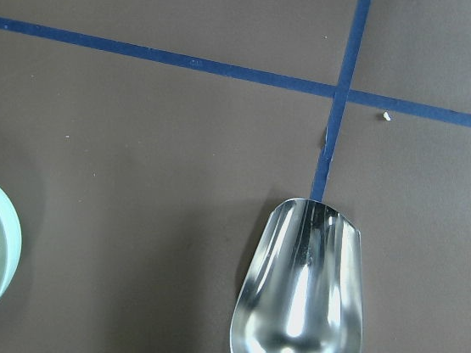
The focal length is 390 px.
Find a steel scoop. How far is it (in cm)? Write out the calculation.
Location: (298, 305)
Endpoints: (246, 275), (361, 275)
Size in pixels = 361 - 246 = 115 px
Real size ≈ 9.1 cm
Distance from the camera = focal length · real size / size in pixels = 390 · 9.1 / 115 = 30.9 cm
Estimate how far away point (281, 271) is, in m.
0.31
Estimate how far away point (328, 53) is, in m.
0.32
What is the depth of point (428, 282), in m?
0.32
